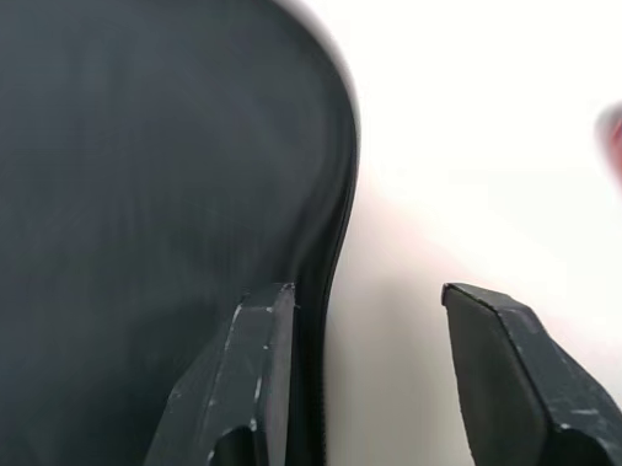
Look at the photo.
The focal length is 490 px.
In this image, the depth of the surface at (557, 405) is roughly 0.058 m.
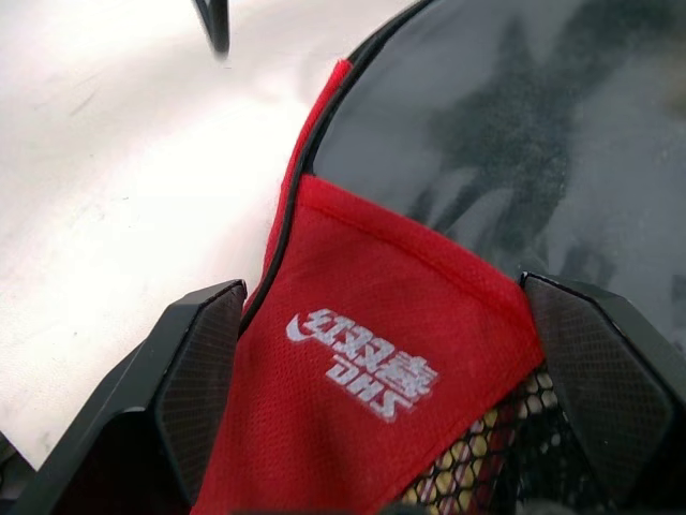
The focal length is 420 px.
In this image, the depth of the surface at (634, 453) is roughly 0.064 m.
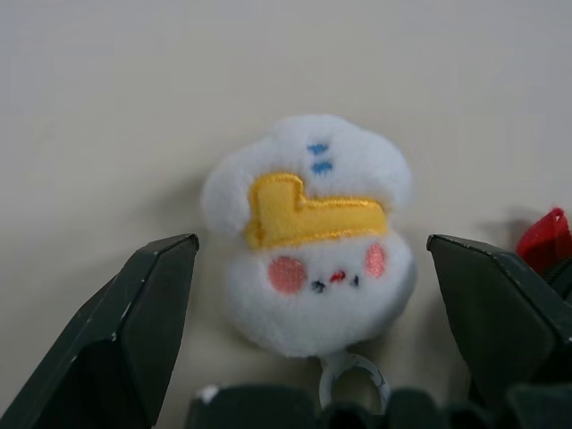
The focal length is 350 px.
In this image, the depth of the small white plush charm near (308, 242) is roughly 0.085 m.
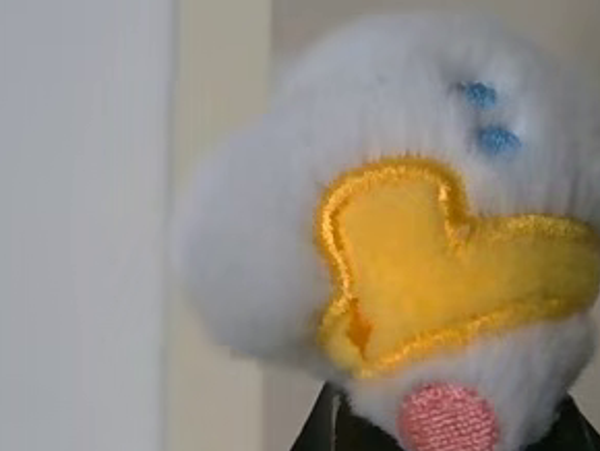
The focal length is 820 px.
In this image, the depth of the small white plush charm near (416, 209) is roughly 0.070 m.
